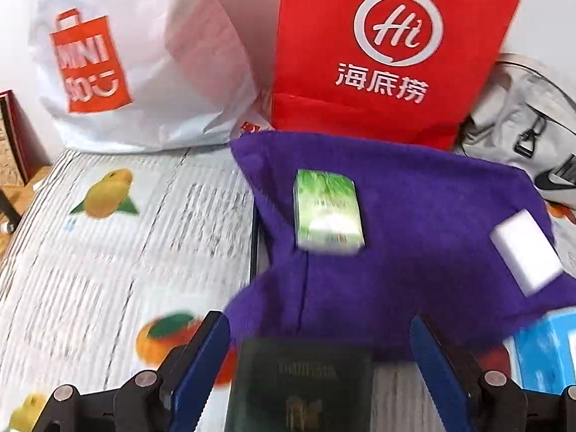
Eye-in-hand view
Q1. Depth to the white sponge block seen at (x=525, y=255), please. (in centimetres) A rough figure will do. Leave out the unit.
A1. 27

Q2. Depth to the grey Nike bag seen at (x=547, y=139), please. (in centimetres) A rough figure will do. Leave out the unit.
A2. 31

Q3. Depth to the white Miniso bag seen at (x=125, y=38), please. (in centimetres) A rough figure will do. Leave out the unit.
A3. 16

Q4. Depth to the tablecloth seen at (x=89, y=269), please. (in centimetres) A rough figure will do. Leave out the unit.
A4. 22

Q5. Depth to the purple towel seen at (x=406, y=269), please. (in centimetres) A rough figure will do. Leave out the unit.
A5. 27

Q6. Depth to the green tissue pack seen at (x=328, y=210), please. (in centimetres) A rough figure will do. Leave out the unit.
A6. 26

